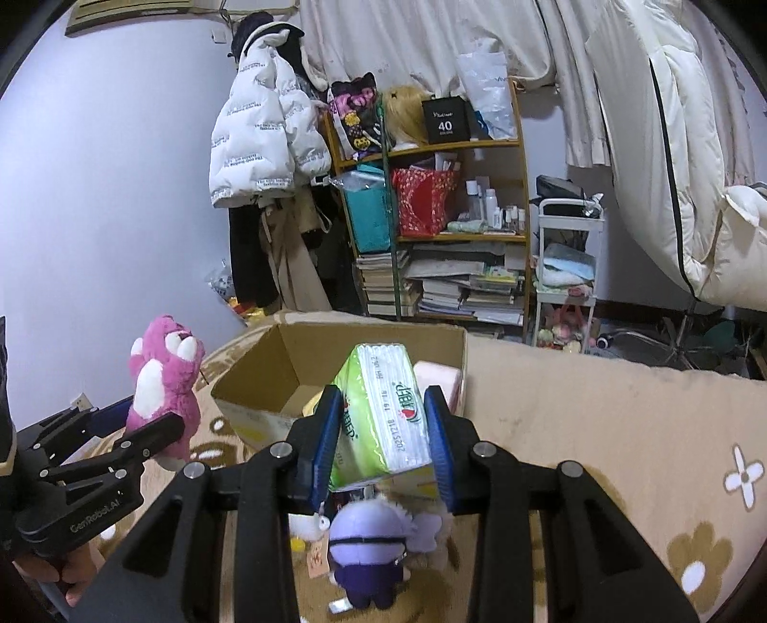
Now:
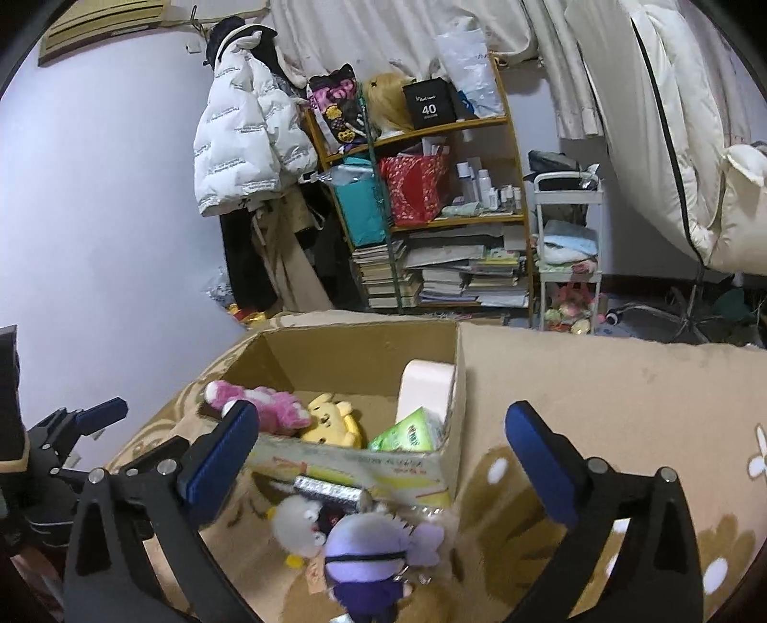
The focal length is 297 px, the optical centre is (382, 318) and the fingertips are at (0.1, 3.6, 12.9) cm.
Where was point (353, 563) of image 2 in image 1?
[358, 546]
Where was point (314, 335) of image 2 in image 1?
[328, 331]
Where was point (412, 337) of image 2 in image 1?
[420, 340]
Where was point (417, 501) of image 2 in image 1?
[418, 490]
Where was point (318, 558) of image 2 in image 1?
[321, 542]
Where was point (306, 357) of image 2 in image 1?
[318, 352]
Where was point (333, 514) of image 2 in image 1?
[338, 500]
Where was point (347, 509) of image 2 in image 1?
[353, 495]
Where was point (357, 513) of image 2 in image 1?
[362, 500]
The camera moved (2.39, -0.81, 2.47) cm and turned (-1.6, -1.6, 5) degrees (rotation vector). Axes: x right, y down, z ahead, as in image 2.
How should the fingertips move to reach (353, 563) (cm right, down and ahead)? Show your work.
Match in image 1: (358, 546)
Lens distortion: too large to triangulate
Estimated depth ≈ 16.6 cm
Right of the camera ≈ -2.2 cm
Down from the camera ≈ 18.6 cm
From the fingertips = (right, down, depth) - fingertips = (-2.2, 18.6, 16.6) - (0.1, 3.6, 12.9) = (-2.3, 15.0, 3.7) cm
Would closing now pinch that exact spot? no
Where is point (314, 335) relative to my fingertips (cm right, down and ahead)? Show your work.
Match in image 1: (328, 331)
Lens distortion: small
Corrected for the turn = (328, 331) rotated by (1.6, 1.6, -5) degrees = (338, 327)
Shift in x = 338 - 314 = 24 px
Pixels from centre = 338 - 382 = -44 px
Depth = (focal length · move right - pixels from centre · move ahead) / shift = (297 · 2.39 - (-44) · 2.47) / 24 = (709.83 - (-108.68)) / 24 = 818.51 / 24 = 34.1 cm
Right of the camera ≈ -7.9 cm
Down from the camera ≈ 2.1 cm
From the fingertips = (right, down, depth) - fingertips = (-7.9, 2.1, 34.1) - (0.1, 3.6, 12.9) = (-8.0, -1.5, 21.2) cm
Would closing now pinch that exact spot? no
